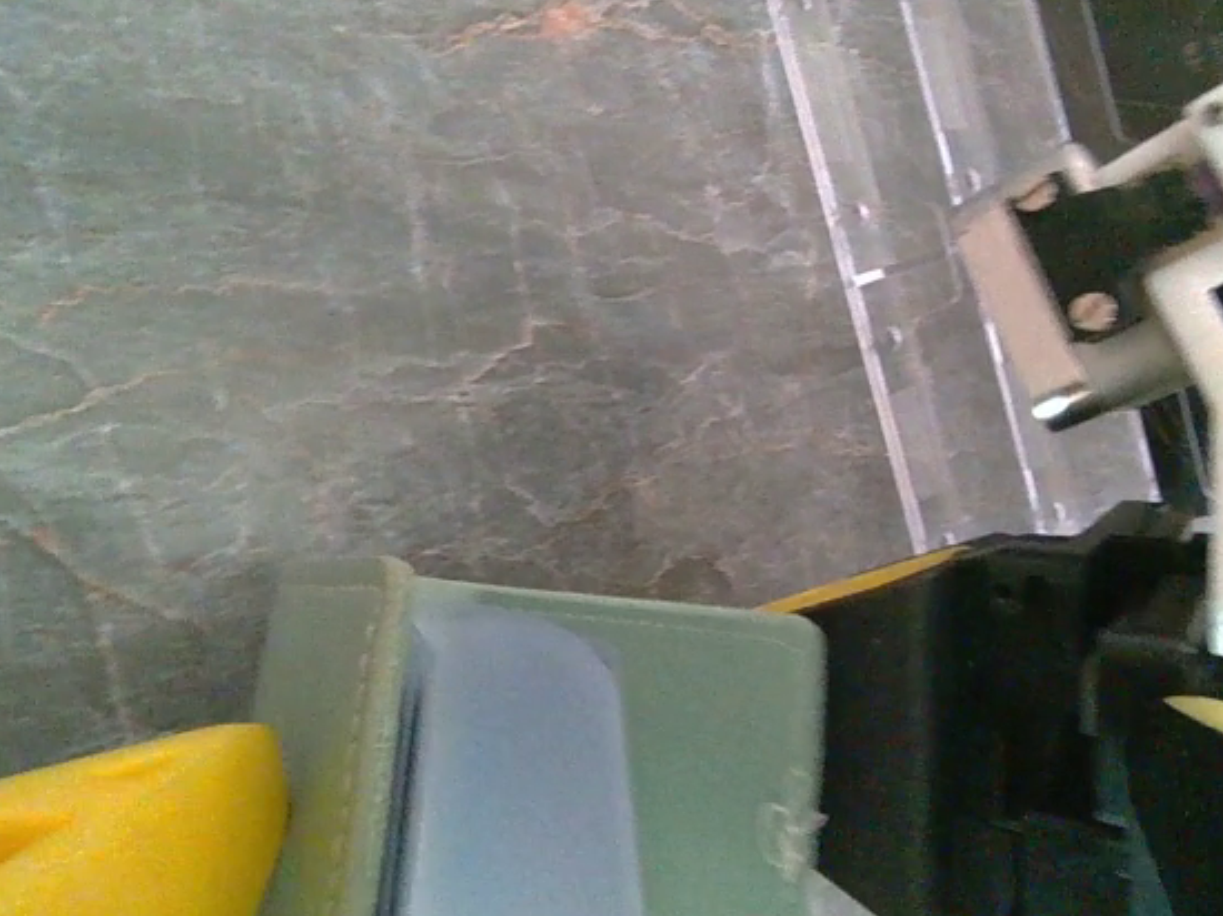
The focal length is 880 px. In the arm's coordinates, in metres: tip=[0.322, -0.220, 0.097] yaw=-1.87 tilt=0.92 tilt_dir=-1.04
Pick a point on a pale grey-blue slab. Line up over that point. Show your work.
Pale grey-blue slab: at (499, 774)
Spot straight below the gripper: (557, 714)
Error right in the picture ≈ -0.007 m
Error up in the picture ≈ -0.006 m
Picture right, in the arm's axes = (cos(yaw), sin(yaw)) = (cos(-1.87), sin(-1.87)) = (-0.295, -0.956)
Picture up, in the arm's axes = (-sin(yaw), cos(yaw)) = (0.956, -0.295)
Move = error right · picture right + error up · picture up = -0.007 · (-0.295, -0.956) + (-0.006) · (0.956, -0.295) = (-0.004, 0.008) m
Goal = tip + move = (0.322, -0.220) + (-0.004, 0.008) = (0.318, -0.212) m
Distance to move = √((-0.004)² + 0.008²) = 0.009 m
Already lined up (within 0.02 m)? 0.009 < 0.02, so yes
